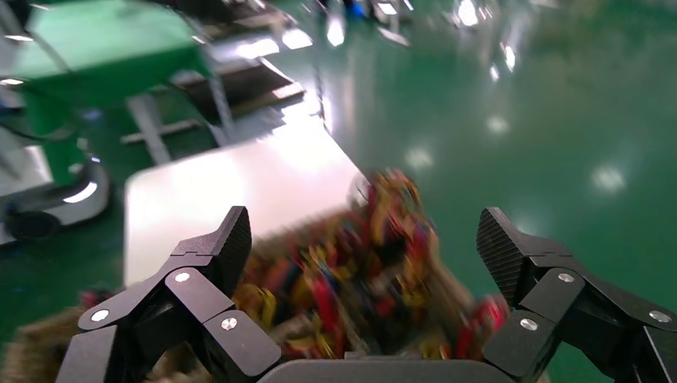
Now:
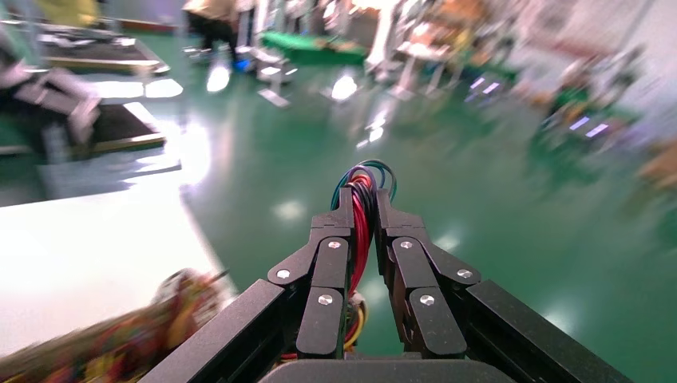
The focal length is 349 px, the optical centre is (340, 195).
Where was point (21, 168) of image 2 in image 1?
[195, 135]
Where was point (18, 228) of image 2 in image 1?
[211, 169]
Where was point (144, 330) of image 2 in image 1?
[353, 222]
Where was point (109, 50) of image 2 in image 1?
[246, 12]
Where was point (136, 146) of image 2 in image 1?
[282, 99]
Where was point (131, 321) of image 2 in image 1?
[337, 215]
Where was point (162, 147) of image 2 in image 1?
[303, 97]
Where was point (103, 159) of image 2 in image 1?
[258, 113]
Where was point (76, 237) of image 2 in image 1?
[253, 173]
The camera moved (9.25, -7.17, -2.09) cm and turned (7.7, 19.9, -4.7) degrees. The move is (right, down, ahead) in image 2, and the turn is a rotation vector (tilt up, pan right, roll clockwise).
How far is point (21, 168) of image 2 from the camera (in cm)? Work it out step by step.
Match in image 1: (195, 135)
Lens distortion: small
With the camera's turn undone = (195, 135) rotated by (-7.7, -19.9, 4.7) degrees = (31, 154)
Parallax in y = 154 − 168 = -14 px
Pixels from centre = 154 − 195 = -41 px
Depth = (focal length × move down − pixels from centre × move ahead) ÷ parallax = (349 × (-7.17) − (-41) × (-2.09)) ÷ (-14) = (-2502.33 − 85.69) ÷ (-14) = -2588.02 ÷ (-14) = 184.9 cm
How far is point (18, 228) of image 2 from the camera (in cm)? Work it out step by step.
Match in image 1: (211, 169)
Lens distortion: small
With the camera's turn undone = (211, 169) rotated by (-7.7, -19.9, 4.7) degrees = (47, 197)
Parallax in y = 197 − 228 = -31 px
Pixels from centre = 197 − 195 = 2 px
Depth = (focal length × move down − pixels from centre × move ahead) ÷ parallax = (349 × (-7.17) − 2 × (-2.09)) ÷ (-31) = (-2502.33 − (-4.18)) ÷ (-31) = -2498.15 ÷ (-31) = 80.6 cm
